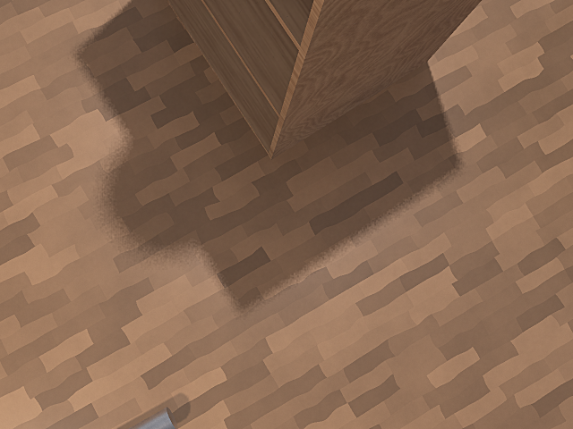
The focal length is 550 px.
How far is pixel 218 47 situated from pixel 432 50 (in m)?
0.25

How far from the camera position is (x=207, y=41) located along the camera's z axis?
0.67 meters

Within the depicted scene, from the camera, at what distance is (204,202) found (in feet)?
2.13

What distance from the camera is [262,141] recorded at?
65.8cm

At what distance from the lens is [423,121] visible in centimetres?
68.9

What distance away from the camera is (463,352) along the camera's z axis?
65.9cm

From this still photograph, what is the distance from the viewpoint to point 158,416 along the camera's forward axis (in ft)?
1.95

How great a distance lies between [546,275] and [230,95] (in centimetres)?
43.8

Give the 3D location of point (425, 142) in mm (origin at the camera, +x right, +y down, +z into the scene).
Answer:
(170, -88, 686)

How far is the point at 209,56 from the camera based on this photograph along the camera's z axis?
665 millimetres

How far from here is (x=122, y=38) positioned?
0.66 metres

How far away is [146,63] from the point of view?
26.09 inches

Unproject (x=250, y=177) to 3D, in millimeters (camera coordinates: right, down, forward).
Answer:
(-43, -44, 659)

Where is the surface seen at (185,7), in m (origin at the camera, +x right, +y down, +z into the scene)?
(-0.122, -0.252, 0.669)

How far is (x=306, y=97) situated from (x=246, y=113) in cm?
19.8

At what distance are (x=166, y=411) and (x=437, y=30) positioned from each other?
48.4 centimetres

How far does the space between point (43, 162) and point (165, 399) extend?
0.31 metres

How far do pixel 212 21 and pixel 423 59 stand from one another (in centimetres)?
25.6
